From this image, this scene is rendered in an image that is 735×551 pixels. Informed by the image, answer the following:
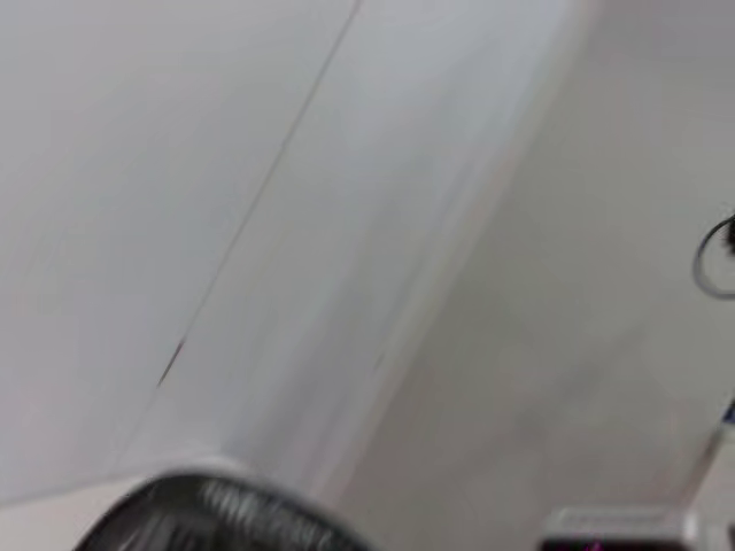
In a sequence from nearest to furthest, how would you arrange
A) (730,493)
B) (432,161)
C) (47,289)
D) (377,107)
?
(47,289) < (377,107) < (432,161) < (730,493)

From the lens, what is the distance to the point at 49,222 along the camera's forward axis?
0.452m

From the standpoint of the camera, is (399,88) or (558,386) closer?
(399,88)

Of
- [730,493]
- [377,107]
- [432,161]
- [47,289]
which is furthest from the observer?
[730,493]

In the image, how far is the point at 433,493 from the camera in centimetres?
171.2

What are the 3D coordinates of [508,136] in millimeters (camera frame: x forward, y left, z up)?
(1495, -316, 305)

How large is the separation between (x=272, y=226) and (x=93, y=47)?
31.9cm

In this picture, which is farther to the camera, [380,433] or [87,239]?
[380,433]

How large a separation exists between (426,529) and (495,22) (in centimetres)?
119.3

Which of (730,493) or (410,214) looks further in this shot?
(730,493)

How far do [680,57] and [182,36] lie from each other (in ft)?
5.100

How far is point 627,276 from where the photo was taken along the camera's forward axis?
167.4 cm

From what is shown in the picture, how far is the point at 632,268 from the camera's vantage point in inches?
65.88

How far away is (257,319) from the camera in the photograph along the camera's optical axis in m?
0.791

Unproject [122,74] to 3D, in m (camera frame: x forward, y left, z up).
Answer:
(0.450, 0.151, 0.131)

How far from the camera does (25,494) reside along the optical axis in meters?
0.564

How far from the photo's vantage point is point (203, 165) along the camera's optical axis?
0.567 meters

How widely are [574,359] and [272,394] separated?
3.165 feet

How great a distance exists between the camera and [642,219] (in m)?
1.680

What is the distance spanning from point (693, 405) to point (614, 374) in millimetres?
180

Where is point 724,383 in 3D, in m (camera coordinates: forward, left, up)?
(1.611, -0.830, -0.240)

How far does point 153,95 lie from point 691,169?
1.512m

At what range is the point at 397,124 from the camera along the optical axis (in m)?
0.887
